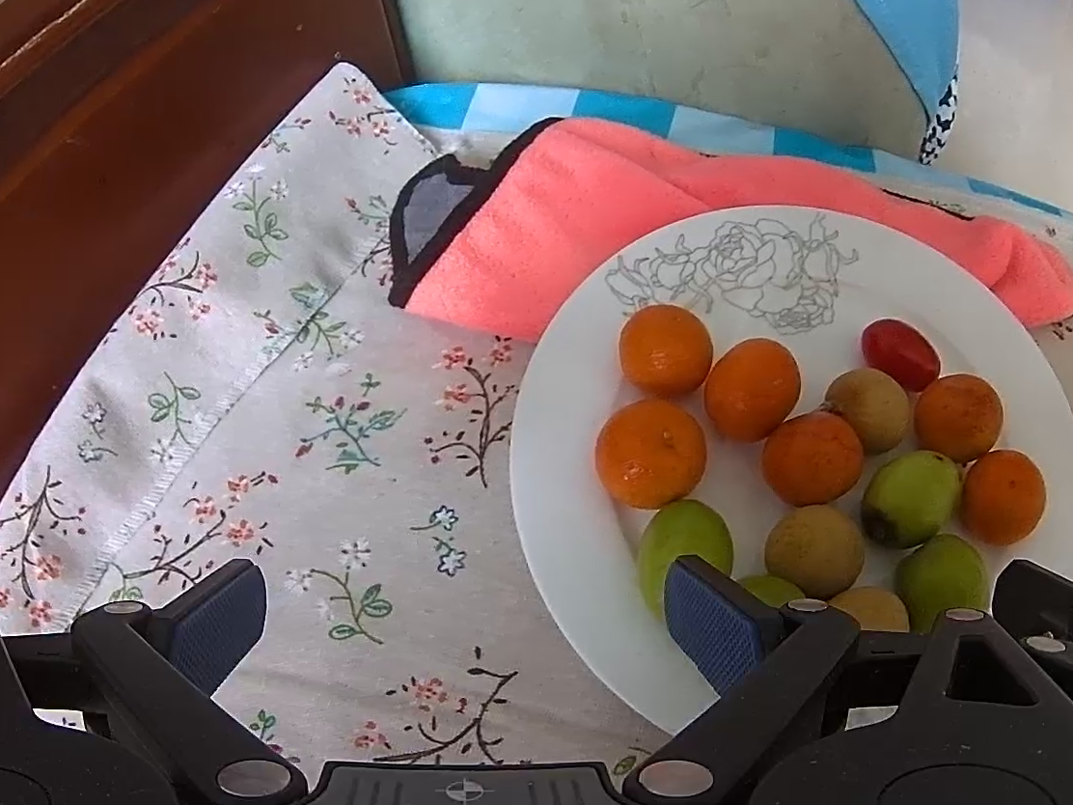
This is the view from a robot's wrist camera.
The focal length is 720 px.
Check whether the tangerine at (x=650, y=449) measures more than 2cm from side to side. Yes.
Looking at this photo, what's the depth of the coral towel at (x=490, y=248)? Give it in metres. 0.266
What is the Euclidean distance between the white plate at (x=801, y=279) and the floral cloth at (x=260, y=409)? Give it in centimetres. 21.8
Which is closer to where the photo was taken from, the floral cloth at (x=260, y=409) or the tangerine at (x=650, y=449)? tangerine
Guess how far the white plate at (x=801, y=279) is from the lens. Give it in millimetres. 250
